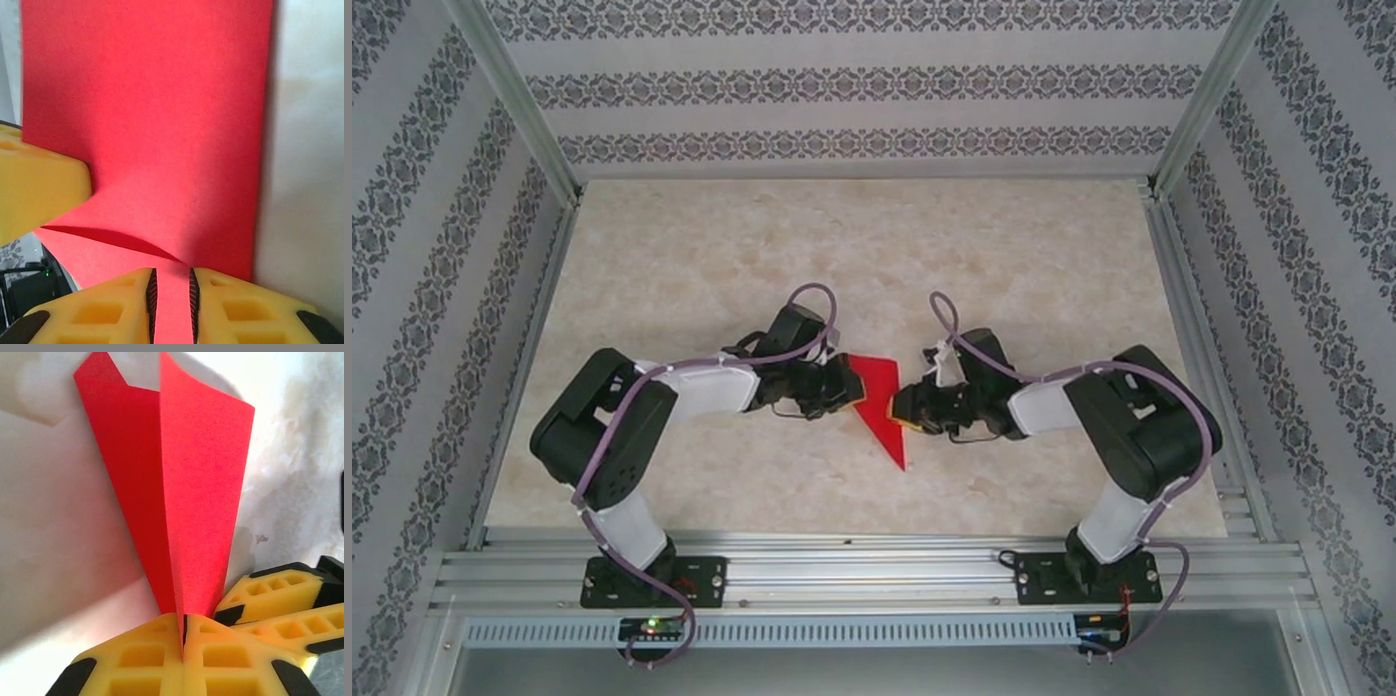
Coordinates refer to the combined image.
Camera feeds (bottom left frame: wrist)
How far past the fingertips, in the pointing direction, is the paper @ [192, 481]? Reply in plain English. Projected onto the approach axis, the distance from the fingertips to the paper @ [192, 481] comes to 2.9 centimetres.
